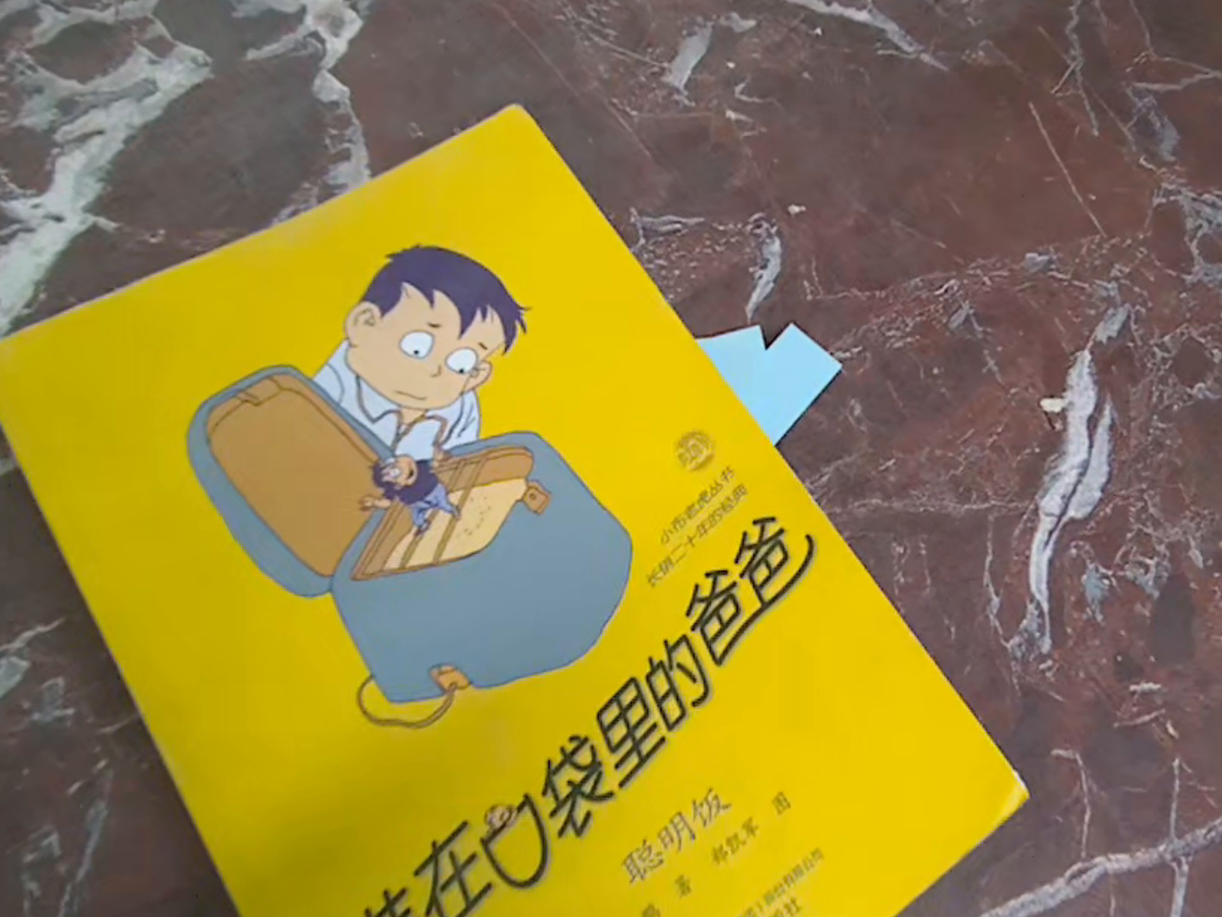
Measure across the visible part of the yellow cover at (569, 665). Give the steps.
Real size ≈ 14.5 cm
Opposite edges: (207, 844), (837, 534)
Apparent size = sqrt((837 - 207)^2 + (844 - 534)^2) = 702 px
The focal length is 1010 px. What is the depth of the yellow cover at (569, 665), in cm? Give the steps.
Depth = focal length * real size / apparent size = 1010 * 14.5 / 702 = 20.9 cm
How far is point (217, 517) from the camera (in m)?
0.222
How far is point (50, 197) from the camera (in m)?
0.263
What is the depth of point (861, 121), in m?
0.357
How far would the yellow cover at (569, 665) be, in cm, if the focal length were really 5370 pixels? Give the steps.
Depth = focal length * real size / apparent size = 5370 * 14.5 / 702 = 110.9 cm
